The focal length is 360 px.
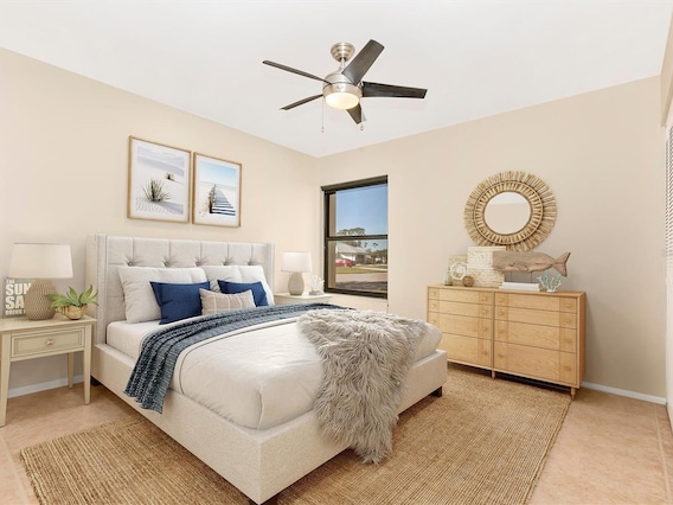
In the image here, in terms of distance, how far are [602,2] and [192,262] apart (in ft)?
11.8

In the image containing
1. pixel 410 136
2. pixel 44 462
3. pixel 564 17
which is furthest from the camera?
pixel 410 136

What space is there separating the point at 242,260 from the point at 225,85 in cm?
177

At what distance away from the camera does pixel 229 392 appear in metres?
1.61

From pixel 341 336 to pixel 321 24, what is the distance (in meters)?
1.93

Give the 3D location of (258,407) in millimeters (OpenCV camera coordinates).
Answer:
(-335, 663, 1521)

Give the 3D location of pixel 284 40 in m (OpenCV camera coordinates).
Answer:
(-0.35, -1.44, 2.41)

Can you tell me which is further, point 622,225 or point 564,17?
point 622,225

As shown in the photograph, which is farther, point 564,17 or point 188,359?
point 564,17

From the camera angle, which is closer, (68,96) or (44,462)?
(44,462)

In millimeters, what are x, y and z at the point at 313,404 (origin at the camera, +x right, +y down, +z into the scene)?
(-116, 749, 1754)

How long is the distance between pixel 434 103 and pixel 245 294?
251 centimetres

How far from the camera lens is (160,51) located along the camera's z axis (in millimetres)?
2551

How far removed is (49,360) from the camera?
2.78 m

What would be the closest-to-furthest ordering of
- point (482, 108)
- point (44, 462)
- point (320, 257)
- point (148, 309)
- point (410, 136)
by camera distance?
1. point (44, 462)
2. point (148, 309)
3. point (482, 108)
4. point (410, 136)
5. point (320, 257)

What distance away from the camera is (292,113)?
3.69 meters

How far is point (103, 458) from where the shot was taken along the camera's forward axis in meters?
1.87

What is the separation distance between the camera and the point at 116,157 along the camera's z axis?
315cm

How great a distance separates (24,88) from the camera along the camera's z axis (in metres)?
2.65

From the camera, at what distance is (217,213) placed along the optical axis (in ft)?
12.8

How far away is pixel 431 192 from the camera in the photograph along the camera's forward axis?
4142mm

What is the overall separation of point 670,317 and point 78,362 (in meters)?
4.56

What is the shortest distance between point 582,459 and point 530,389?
3.33 feet
